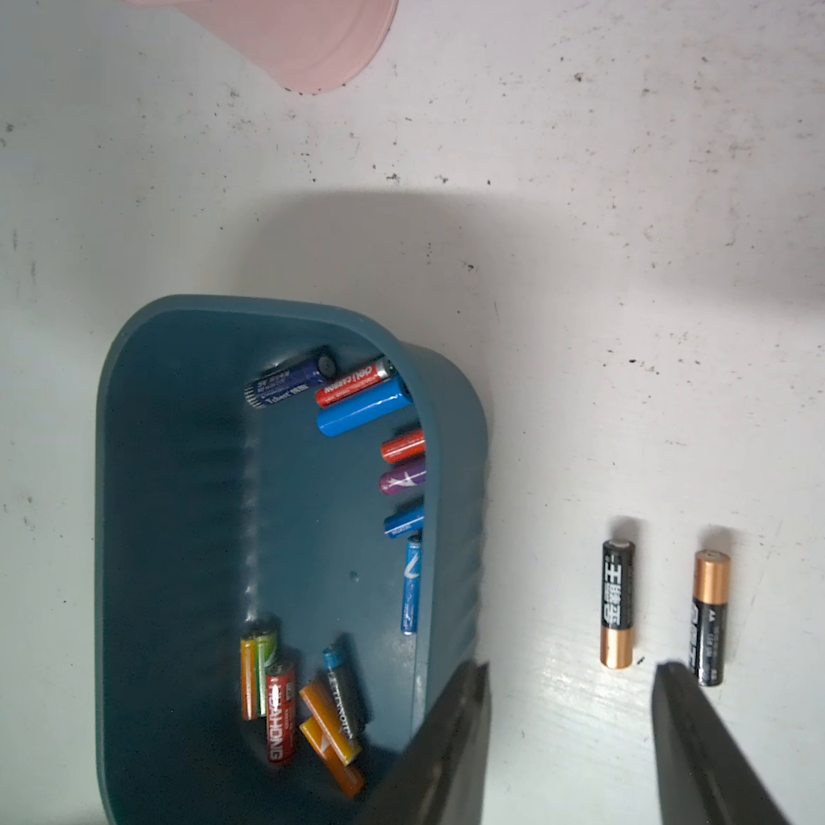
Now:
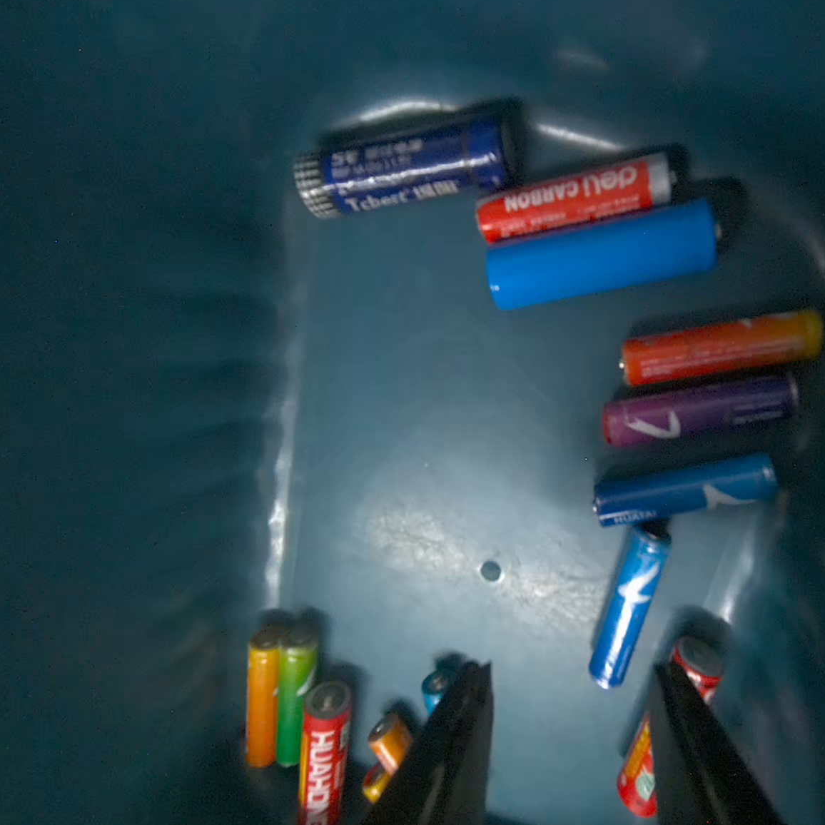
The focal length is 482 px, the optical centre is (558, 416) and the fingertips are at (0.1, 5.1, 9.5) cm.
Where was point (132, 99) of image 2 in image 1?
[174, 384]
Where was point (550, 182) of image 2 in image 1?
[341, 377]
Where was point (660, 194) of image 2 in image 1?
[382, 375]
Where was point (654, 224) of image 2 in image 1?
[379, 389]
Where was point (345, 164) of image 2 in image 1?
[262, 386]
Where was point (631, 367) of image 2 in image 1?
[385, 454]
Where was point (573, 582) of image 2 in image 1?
[386, 575]
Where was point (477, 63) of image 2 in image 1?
[310, 335]
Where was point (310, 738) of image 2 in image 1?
[269, 690]
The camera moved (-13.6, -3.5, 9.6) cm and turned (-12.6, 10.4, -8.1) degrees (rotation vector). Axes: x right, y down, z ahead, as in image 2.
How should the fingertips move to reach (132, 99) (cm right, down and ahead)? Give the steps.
Match in image 1: (174, 384)
Lens distortion: small
Without the rotation = (174, 384) rotated by (12.6, -10.4, 8.1) degrees = (-7, 180)
Shift in x = -7 - 132 = -139 px
Pixels from centre = -7 - 558 = -565 px
Depth = (focal length * move right - pixels from centre * move ahead) / shift = (482 * (-13.6) - (-565) * 9.6) / (-139) = (-6555.2 - (-5424)) / (-139) = -1131.2 / (-139) = 8.1 cm
Right of the camera ≈ -7.2 cm
Down from the camera ≈ -5.0 cm
Offset = (right, down, depth) - fingertips = (-7.2, -5.0, 8.1) - (0.1, 5.1, 9.5) = (-7.3, -10.1, -1.4) cm
Between the fingers? no
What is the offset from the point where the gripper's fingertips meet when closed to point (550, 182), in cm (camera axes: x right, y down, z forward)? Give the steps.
Match in image 1: (341, 377)
Lens distortion: small
Without the rotation = (341, 377) rotated by (12.6, -10.4, 8.1) degrees = (227, 213)
Shift in x = 227 - 550 = -323 px
Pixels from centre = 227 - 558 = -331 px
Depth = (focal length * move right - pixels from centre * move ahead) / shift = (482 * (-13.6) - (-331) * 9.6) / (-323) = (-6555.2 - (-3177.6)) / (-323) = -3377.6 / (-323) = 10.5 cm
Right of the camera ≈ -0.2 cm
Down from the camera ≈ -4.8 cm
Offset = (right, down, depth) - fingertips = (-0.2, -4.8, 10.5) - (0.1, 5.1, 9.5) = (-0.3, -9.9, 1.0) cm
Between the fingers? no
